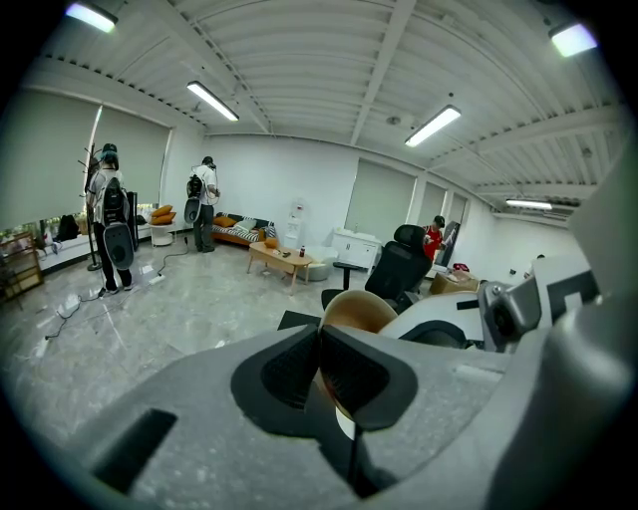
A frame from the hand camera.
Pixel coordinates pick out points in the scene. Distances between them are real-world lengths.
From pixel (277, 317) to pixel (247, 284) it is seventy-three centimetres.
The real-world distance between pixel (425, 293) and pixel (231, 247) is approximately four hundred twenty-four centimetres.
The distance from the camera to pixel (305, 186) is three hundred twenty-seven centimetres.
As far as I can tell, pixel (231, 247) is three hundred three centimetres from the camera.
